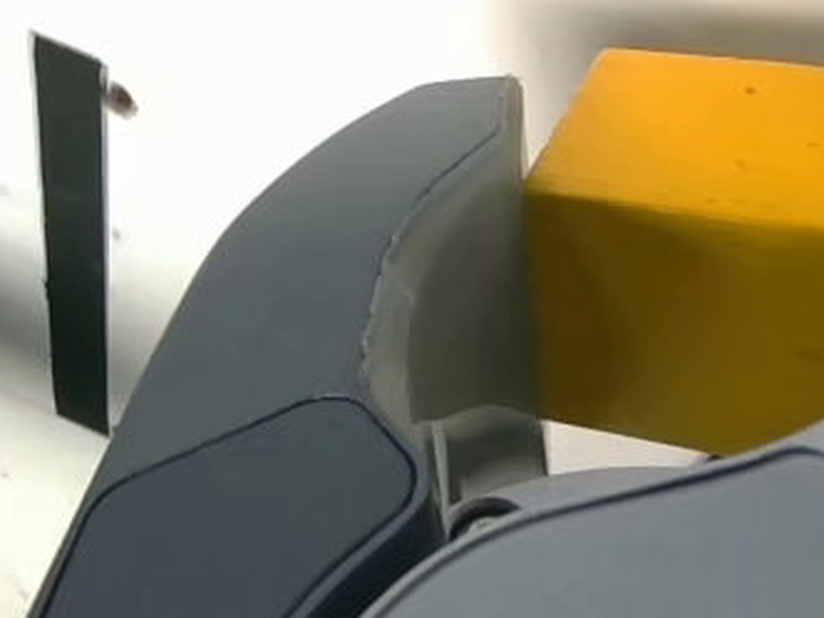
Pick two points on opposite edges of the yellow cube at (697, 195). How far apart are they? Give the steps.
Actual size ~ 5.1 cm
Edges: (675, 445), (710, 57)
Apparent size = sqrt((710 - 675)**2 + (445 - 57)**2) = 390 px
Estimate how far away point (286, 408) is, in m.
0.07
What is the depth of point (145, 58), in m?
0.23
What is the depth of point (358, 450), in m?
0.07
